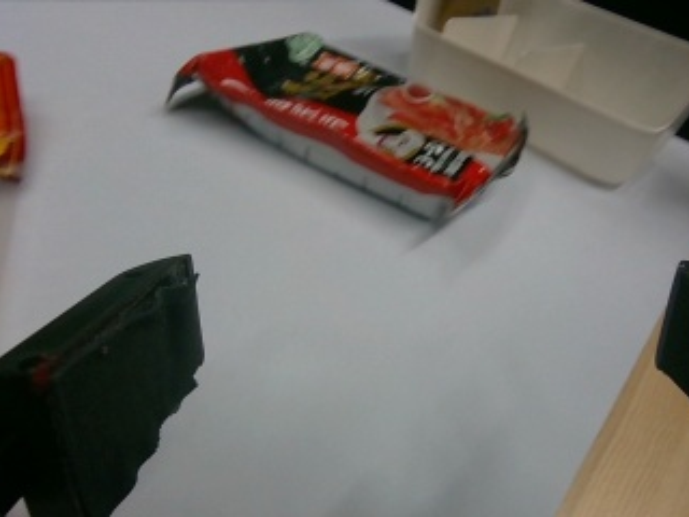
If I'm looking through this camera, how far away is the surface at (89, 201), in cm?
~22.5 cm.

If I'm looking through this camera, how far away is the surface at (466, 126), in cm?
~30.0 cm.

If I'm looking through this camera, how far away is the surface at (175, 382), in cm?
~7.8 cm.

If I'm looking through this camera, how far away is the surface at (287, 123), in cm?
~27.4 cm.

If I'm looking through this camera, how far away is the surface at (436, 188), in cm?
~23.5 cm.

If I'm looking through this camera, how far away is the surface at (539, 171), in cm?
~34.1 cm.

